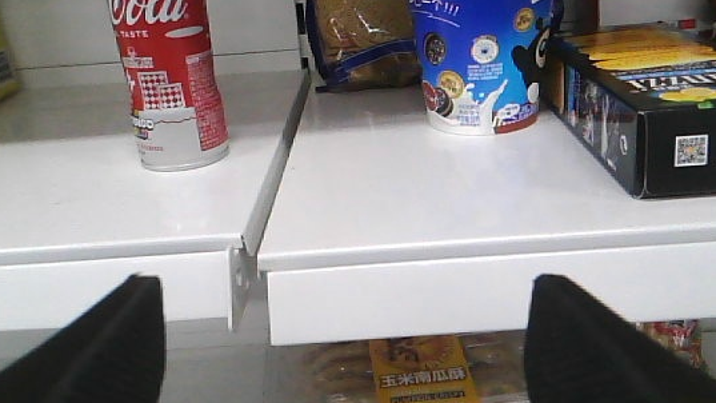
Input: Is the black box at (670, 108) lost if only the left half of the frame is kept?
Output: yes
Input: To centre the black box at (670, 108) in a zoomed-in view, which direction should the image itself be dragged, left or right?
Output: left
